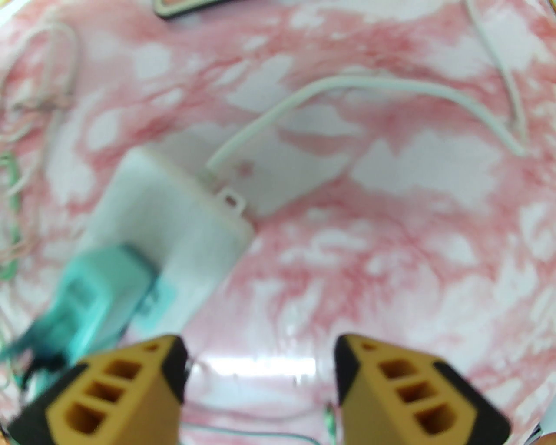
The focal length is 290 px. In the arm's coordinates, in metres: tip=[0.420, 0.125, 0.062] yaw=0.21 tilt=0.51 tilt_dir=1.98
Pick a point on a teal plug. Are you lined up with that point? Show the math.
Teal plug: pixel (95, 282)
Spot straight below the gripper: (278, 300)
Offset right in the image ≈ -0.063 m
Offset up in the image ≈ 0.023 m
Image right, in the arm's axes = (cos(yaw), sin(yaw)) = (cos(0.21), sin(0.21)) = (0.978, 0.208)
Image up, in the arm's axes = (-sin(yaw), cos(yaw)) = (-0.208, 0.978)
Move = offset right × image right + offset up × image up = -0.063 × (0.978, 0.208) + 0.023 × (-0.208, 0.978) = (-0.066, 0.009) m
New position = tip + move = (0.420, 0.125) + (-0.066, 0.009) = (0.354, 0.134) m
Length of the move = √((-0.066)² + 0.009²) = 0.067 m
Lined up (within 0.02 m)? 0.067 ≥ 0.02, so no
